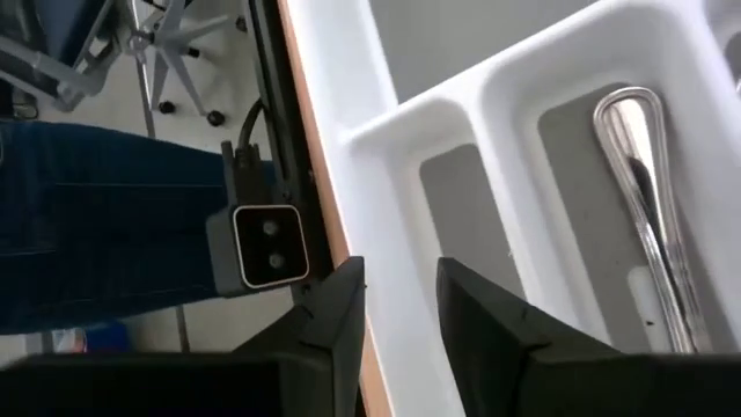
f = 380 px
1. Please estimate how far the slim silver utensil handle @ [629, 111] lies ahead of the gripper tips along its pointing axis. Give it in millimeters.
That'd be 38 millimeters.
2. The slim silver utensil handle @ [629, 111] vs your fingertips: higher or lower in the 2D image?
The slim silver utensil handle @ [629, 111] is higher in the 2D image.
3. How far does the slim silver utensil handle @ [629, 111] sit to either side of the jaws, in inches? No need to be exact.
It comes to 3 inches right.
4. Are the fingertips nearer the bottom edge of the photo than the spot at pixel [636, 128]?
Yes.
